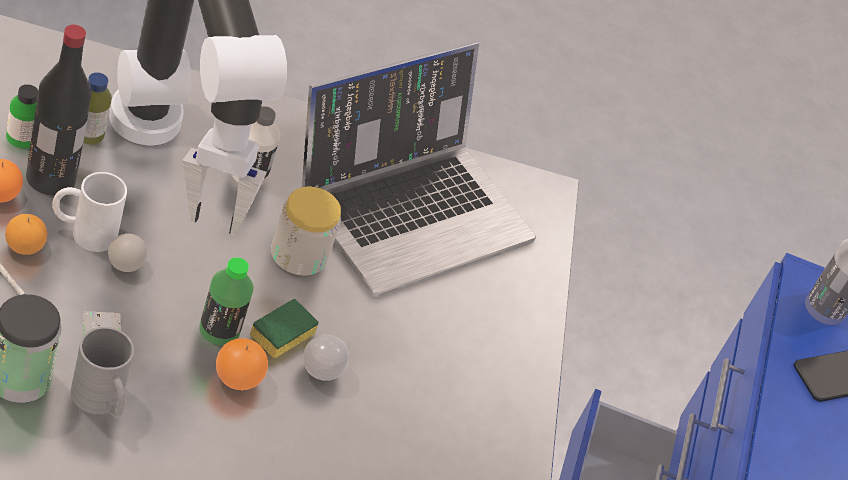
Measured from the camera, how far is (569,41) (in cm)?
438.6

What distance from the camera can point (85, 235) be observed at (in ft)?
8.75

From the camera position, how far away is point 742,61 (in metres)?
4.51

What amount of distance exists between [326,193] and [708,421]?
76.4 centimetres

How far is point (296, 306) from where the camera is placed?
268.3 cm

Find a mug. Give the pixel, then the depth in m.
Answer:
[102,371], 2.427 m

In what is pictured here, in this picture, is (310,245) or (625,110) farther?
(625,110)

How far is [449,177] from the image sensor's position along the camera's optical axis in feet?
9.76

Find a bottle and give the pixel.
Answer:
(98,109)

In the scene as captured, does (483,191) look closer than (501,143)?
Yes

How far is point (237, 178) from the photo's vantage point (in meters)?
2.85

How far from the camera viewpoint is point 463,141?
3023mm

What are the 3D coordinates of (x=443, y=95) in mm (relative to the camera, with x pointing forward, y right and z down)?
(2935, 32, -234)

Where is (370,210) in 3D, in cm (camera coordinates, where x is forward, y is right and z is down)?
(287.8, -8.5, -4.7)

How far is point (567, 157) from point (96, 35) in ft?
3.55

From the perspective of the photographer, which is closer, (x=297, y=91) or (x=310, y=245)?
(x=310, y=245)

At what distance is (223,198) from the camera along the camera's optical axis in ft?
9.28

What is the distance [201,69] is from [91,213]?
31.9 cm

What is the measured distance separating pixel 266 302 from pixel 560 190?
0.60 metres
